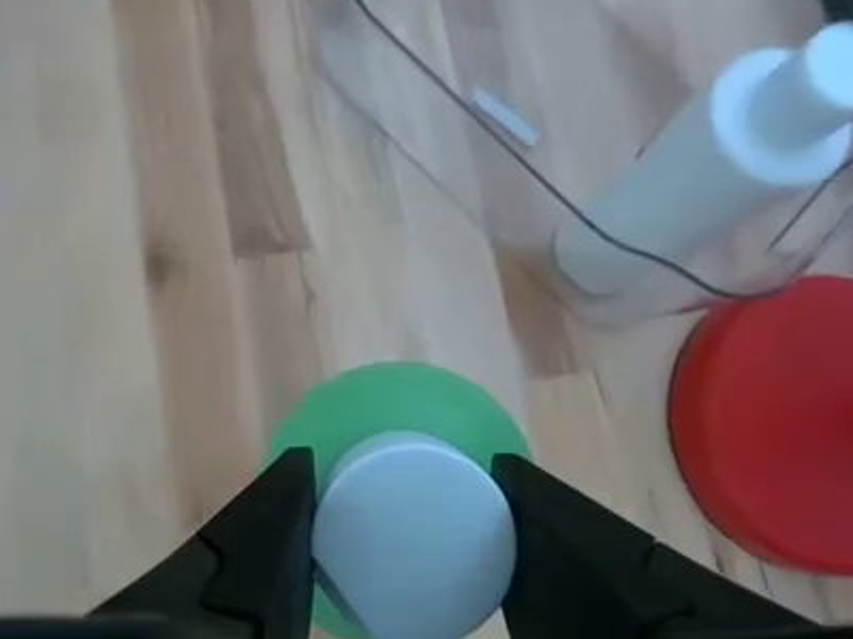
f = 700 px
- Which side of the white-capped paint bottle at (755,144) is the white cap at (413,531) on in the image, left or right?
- left
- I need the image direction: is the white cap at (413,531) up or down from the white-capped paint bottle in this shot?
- down
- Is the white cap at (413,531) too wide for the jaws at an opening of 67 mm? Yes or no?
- no
